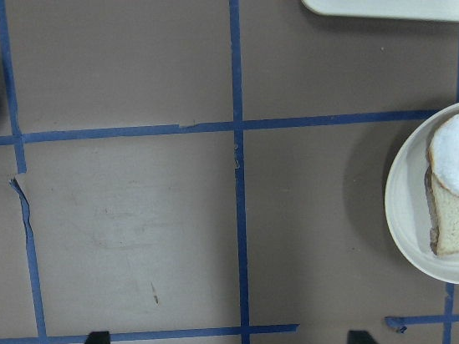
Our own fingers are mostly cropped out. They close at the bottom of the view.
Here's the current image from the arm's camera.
Query: What is the fingertip distance to the plate seen at (405, 199)? (Unit: centimetres)
Result: 35.0
